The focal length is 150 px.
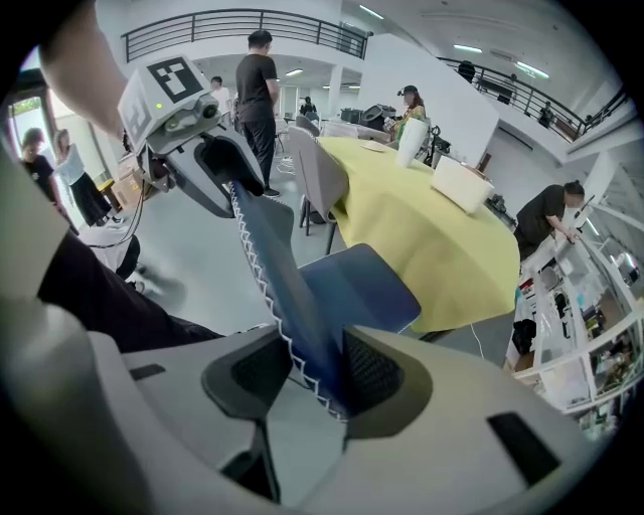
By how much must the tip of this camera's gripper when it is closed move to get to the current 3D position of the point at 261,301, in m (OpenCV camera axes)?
(-0.377, 0.269, 0.816)

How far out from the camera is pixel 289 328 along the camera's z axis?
87mm

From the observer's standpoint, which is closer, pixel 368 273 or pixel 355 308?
pixel 355 308

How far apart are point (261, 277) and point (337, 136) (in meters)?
2.315

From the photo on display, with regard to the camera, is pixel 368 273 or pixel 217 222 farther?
pixel 217 222

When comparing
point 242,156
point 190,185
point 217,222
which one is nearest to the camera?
point 190,185

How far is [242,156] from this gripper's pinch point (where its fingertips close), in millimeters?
215

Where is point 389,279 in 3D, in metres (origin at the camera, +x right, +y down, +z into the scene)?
(0.264, 0.103, 0.538)

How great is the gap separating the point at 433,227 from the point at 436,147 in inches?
130.14

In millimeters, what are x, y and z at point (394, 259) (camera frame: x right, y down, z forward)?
(250, 24, 475)

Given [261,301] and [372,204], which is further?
[261,301]

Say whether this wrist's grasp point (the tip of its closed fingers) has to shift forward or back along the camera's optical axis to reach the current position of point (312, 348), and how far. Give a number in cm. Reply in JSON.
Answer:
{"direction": "back", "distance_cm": 2.5}

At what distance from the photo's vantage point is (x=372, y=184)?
0.453 meters

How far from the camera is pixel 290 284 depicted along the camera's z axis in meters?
0.106

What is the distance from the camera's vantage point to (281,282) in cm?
10.3

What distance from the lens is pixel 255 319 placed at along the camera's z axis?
846 mm

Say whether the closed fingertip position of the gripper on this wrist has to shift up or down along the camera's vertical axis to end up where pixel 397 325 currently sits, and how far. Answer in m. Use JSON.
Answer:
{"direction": "down", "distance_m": 0.183}

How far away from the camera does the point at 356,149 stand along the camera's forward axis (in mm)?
685

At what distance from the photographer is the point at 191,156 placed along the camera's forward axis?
0.375 feet

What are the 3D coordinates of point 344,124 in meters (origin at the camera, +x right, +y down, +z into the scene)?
(0.329, -1.709, 1.658)

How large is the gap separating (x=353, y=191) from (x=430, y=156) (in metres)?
2.674

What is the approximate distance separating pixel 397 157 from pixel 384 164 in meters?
0.128

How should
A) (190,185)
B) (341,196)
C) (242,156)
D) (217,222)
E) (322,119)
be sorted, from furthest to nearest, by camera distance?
(322,119), (217,222), (341,196), (242,156), (190,185)

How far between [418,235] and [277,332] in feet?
1.403

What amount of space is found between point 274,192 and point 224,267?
1060 mm

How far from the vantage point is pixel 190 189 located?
0.394ft

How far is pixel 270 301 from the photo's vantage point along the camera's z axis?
97mm
